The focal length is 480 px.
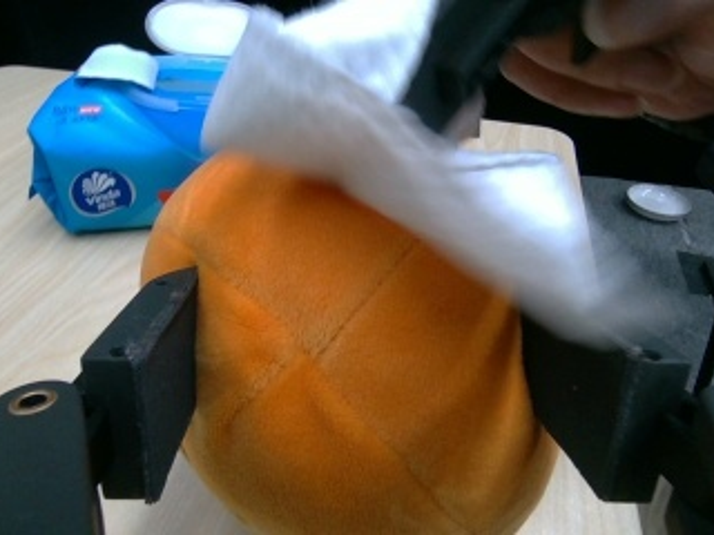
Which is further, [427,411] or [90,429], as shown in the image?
[427,411]

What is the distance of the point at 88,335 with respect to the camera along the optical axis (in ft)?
0.73

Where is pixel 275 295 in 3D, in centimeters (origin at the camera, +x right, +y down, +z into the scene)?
(-1.4, 0.5, 8.4)

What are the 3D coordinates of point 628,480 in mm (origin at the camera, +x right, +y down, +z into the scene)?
(39, 31, 73)

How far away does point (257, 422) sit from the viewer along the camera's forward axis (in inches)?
3.24

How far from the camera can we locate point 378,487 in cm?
8.2

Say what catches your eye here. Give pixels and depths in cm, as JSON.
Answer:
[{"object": "ball", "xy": [344, 368], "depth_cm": 8.2}]

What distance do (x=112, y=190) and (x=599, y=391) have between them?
259mm

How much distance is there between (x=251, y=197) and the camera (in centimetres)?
8.7

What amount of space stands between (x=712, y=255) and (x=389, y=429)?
1512mm

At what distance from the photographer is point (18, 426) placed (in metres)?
0.06

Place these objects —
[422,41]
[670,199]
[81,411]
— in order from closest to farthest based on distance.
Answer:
1. [81,411]
2. [422,41]
3. [670,199]

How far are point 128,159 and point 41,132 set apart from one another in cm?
4.7

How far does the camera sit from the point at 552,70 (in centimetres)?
15.4

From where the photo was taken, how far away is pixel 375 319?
0.08m

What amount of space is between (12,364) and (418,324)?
0.21m

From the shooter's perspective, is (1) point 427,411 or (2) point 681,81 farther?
(2) point 681,81

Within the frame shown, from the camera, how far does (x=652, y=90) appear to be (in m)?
0.16
